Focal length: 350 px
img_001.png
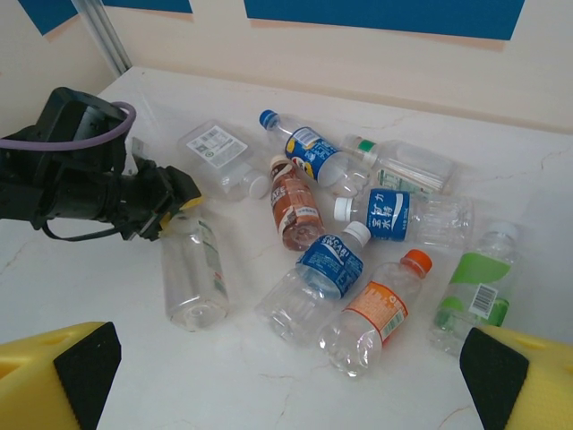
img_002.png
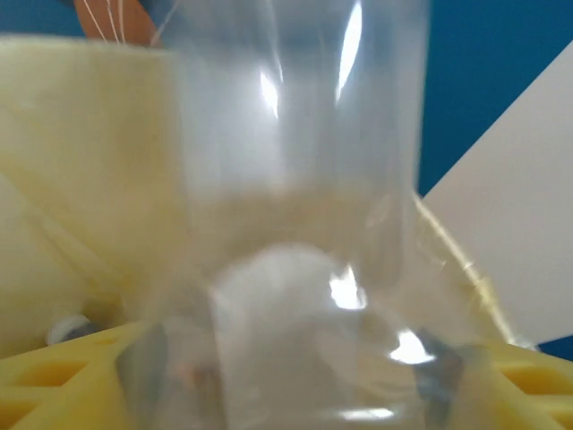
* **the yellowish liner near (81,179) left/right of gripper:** Left.
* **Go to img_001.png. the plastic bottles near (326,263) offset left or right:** 4.2 cm to the right.
